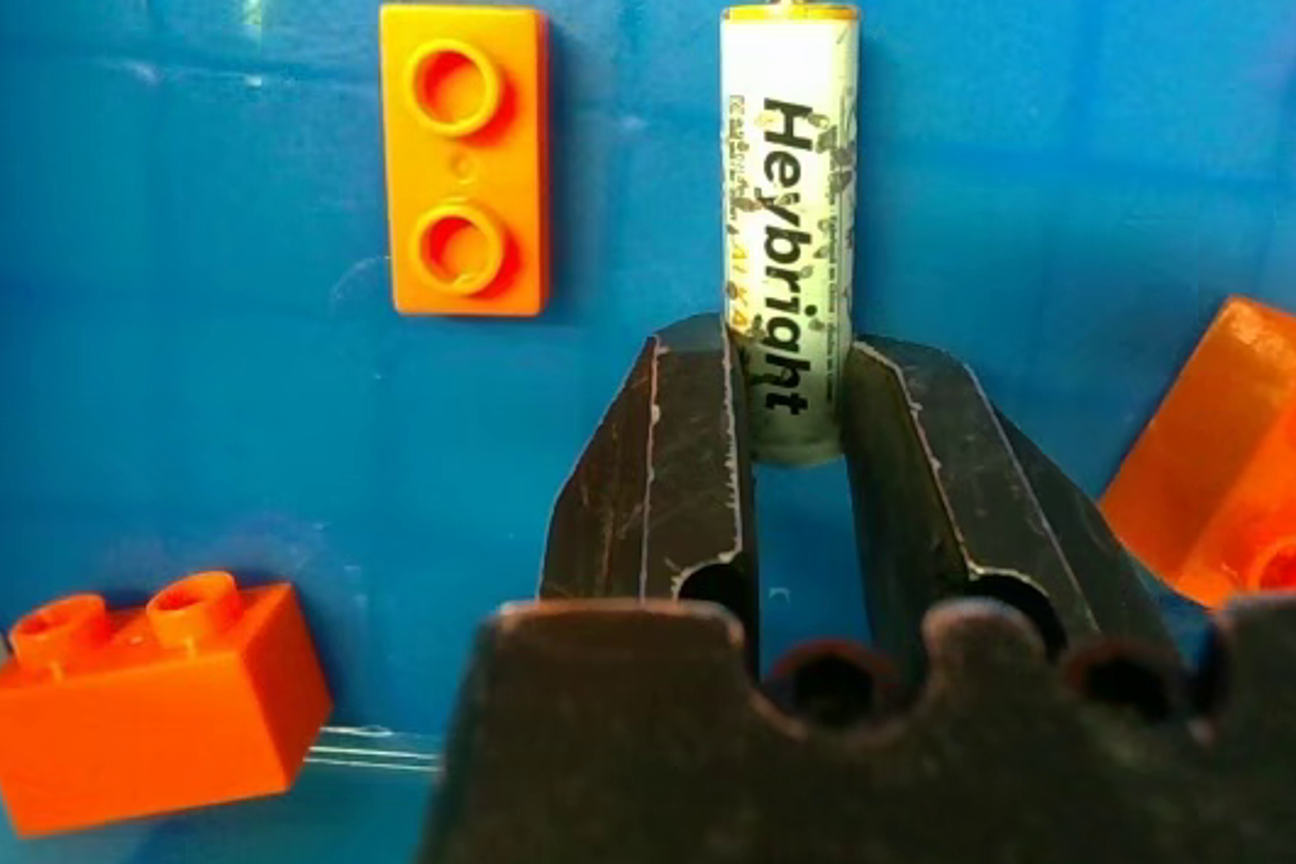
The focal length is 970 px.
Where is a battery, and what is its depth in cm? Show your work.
Pixel: (792, 218)
Edges: (723, 230), (853, 230)
Size in the image = 853 - 723 = 130 px
True size ~ 1.4 cm
Depth = focal length * true size / size in the image = 970 * 1.4 / 130 = 10.4 cm
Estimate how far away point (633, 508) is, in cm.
7.3
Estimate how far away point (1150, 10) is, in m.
0.110
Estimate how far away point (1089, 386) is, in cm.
11.9
